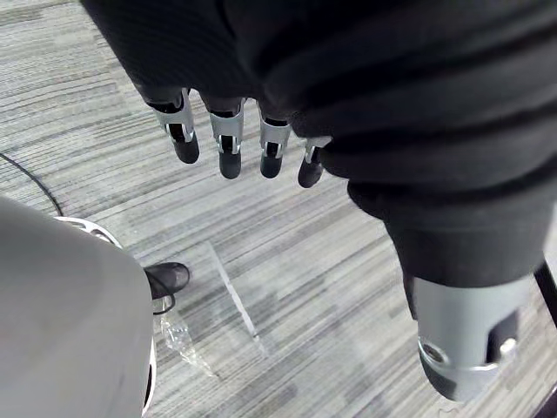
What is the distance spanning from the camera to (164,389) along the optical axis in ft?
1.745

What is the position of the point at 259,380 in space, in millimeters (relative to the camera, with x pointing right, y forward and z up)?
(-61, 601, -371)

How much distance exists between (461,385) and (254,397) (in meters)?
0.558

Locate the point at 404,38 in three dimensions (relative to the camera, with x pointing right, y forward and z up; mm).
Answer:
(28, 62, 42)

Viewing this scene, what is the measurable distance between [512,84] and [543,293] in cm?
131.8

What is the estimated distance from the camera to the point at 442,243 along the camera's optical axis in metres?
0.073

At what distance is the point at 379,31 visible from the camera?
63 mm

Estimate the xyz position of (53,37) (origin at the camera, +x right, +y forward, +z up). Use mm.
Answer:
(-508, 564, 393)

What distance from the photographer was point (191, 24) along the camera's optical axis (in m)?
0.055

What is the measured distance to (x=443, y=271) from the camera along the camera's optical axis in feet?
0.264

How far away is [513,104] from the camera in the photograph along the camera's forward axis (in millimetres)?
66

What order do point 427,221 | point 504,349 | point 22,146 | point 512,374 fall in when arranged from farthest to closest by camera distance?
point 512,374, point 22,146, point 504,349, point 427,221

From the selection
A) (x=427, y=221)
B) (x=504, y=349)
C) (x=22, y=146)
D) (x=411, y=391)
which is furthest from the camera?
(x=411, y=391)

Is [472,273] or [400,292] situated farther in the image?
[400,292]

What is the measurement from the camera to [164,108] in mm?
105

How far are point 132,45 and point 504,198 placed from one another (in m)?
0.110

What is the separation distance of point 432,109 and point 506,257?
6.2 centimetres

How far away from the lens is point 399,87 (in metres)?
0.068

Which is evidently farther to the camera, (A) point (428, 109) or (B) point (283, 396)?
(B) point (283, 396)

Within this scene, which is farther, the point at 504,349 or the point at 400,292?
the point at 400,292

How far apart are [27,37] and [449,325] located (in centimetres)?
87.2

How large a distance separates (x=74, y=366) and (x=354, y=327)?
665 millimetres

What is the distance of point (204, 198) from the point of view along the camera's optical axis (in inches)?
24.68
